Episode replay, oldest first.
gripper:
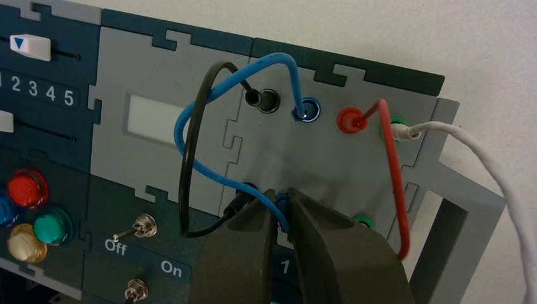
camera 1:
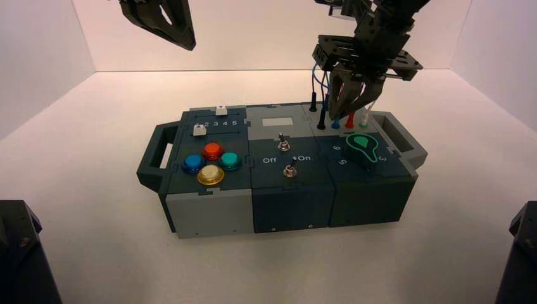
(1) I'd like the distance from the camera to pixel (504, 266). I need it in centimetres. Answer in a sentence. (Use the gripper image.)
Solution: The camera's distance to pixel (504, 266) comes out to 21.8 centimetres.
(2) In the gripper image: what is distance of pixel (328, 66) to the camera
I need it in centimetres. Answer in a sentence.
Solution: The estimated depth of pixel (328, 66) from the camera is 14.0 centimetres.
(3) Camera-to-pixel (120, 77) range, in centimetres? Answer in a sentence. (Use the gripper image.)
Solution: Looking through the camera, pixel (120, 77) is about 17.0 centimetres away.
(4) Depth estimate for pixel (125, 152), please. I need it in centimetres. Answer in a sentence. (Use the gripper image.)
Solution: The distance from the camera to pixel (125, 152) is 17.9 centimetres.
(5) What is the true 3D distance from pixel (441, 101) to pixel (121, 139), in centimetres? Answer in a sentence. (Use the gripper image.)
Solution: Pixel (441, 101) and pixel (121, 139) sit about 18.9 centimetres from each other.
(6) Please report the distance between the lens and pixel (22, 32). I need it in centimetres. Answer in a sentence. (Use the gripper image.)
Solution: In camera coordinates, pixel (22, 32) has a depth of 17.9 centimetres.
